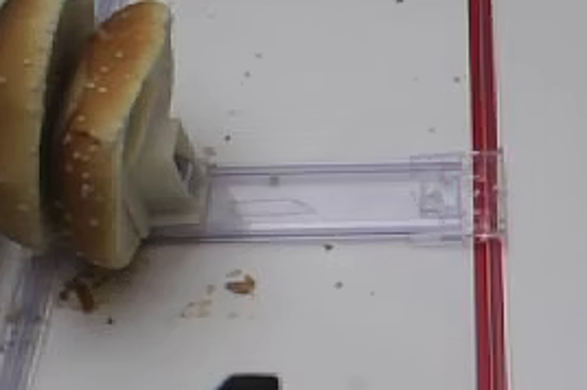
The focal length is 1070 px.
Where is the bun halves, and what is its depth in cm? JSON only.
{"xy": [71, 125], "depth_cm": 31.4}
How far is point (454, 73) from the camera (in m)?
0.423
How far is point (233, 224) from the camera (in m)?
0.385
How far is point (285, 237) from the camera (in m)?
0.383
